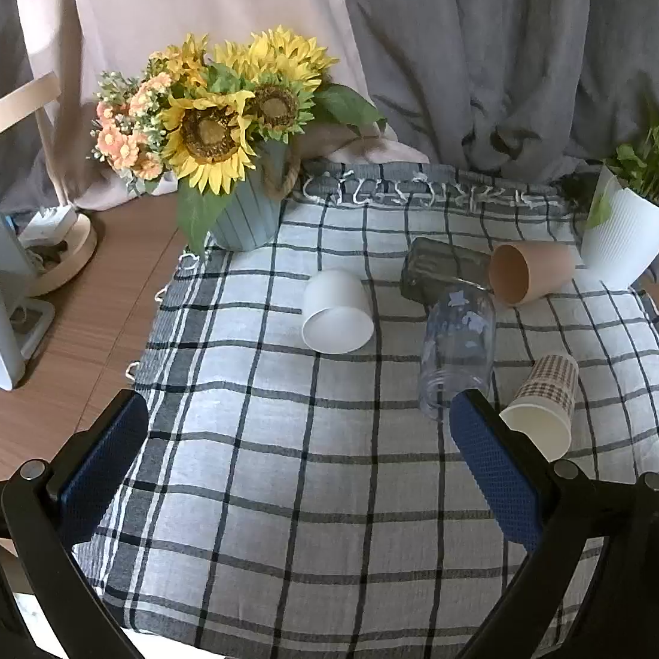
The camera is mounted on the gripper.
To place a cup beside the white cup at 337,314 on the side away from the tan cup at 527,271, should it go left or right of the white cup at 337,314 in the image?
Left
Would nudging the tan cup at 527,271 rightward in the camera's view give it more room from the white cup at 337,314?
Yes
